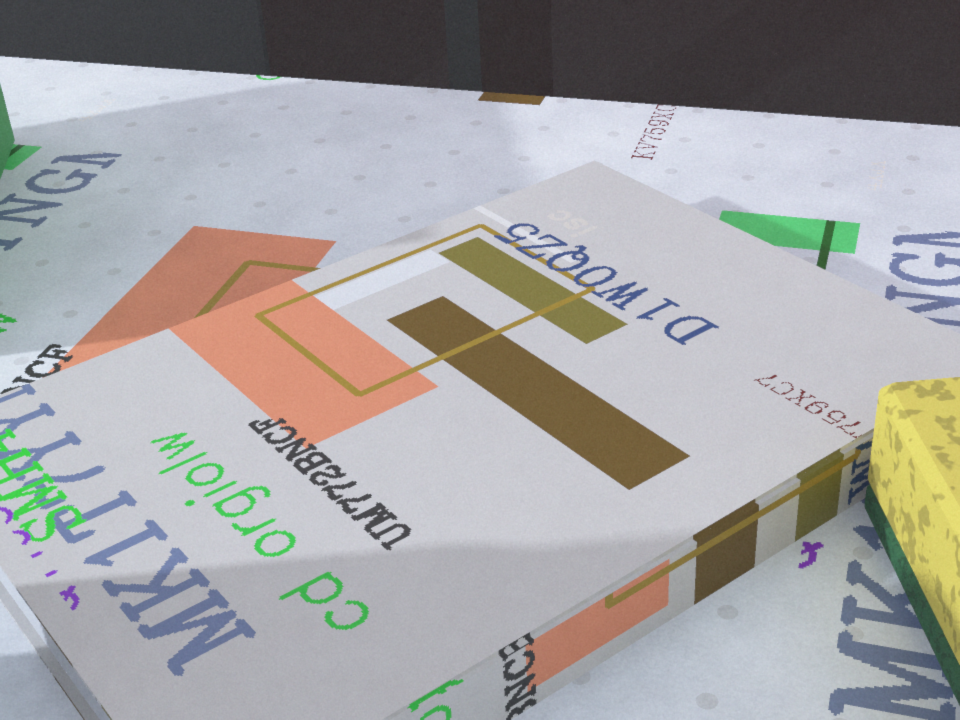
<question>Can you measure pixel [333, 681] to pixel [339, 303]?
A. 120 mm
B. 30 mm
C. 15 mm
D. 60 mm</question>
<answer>A.</answer>
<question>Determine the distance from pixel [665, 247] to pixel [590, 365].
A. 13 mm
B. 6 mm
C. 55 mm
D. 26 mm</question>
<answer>C.</answer>
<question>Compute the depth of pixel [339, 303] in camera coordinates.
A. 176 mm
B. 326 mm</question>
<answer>B.</answer>
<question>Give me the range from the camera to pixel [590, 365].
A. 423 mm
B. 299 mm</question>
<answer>B.</answer>
